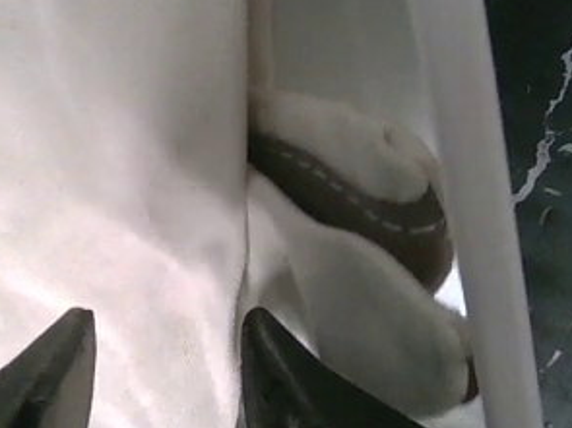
### Compared with the spot at pixel <569, 148>, is the spot at pixel <142, 62> closer to the camera?
yes

### What's the distance from my viewpoint to the spot at pixel <163, 248>? Say it as you would aloud.
fifteen centimetres

### Quick one: depth of the spot at pixel <189, 148>? Say it as you would aloud.
thirteen centimetres

